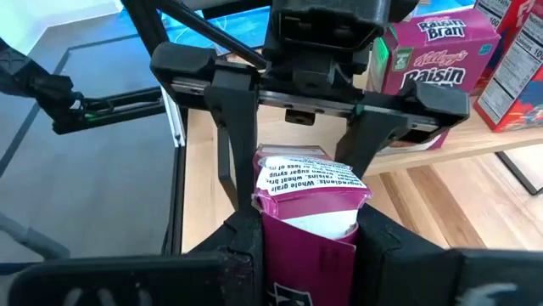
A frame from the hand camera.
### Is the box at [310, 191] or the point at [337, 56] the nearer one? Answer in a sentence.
The box at [310, 191] is closer.

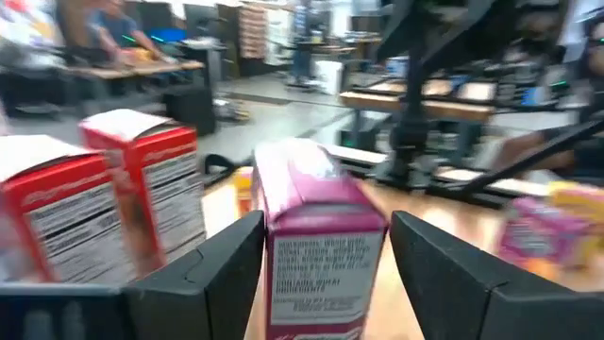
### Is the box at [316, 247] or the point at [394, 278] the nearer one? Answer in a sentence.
The box at [316, 247] is closer.

